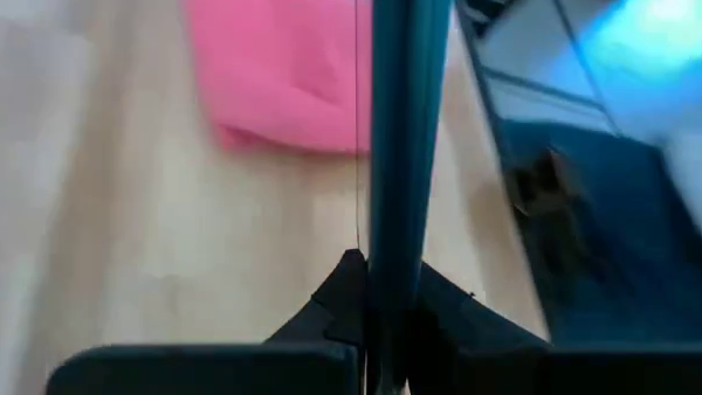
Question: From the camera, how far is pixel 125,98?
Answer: 9.0 inches

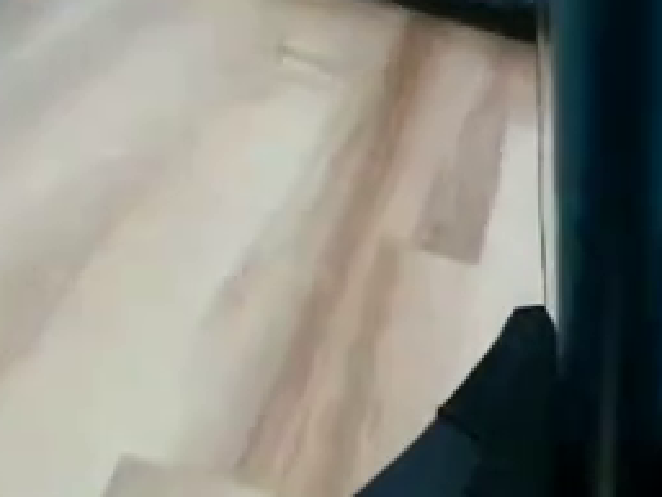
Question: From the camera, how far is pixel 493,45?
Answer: 19.9 inches

